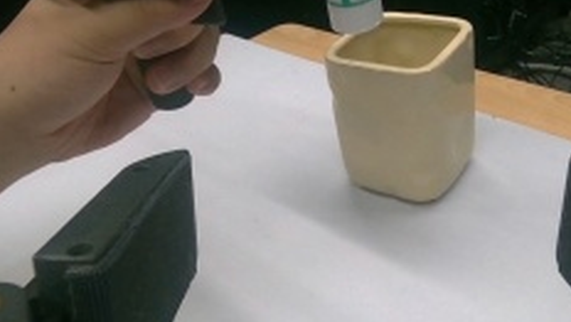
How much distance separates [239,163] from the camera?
0.459 meters

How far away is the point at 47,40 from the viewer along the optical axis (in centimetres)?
23.0

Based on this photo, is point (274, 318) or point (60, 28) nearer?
point (60, 28)

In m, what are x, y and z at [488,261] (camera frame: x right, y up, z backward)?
(0.124, -0.062, -0.320)

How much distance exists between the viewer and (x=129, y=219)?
0.259ft

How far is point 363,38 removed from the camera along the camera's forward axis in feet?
1.230

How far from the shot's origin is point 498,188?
0.372 meters

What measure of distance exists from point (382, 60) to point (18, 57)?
0.243 meters

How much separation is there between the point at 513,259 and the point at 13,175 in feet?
0.922

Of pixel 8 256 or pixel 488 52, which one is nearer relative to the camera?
pixel 8 256

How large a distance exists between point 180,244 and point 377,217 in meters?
0.288

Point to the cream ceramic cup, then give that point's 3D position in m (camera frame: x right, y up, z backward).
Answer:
[404, 109], at (0.073, 0.032, -0.322)

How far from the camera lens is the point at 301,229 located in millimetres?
377

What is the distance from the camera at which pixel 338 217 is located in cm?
37.9

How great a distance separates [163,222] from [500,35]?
196.9cm

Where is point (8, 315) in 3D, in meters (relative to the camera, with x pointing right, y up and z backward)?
(-0.032, -0.018, -0.064)

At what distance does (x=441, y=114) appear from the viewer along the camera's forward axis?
32.9 cm

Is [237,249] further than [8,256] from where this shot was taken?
No
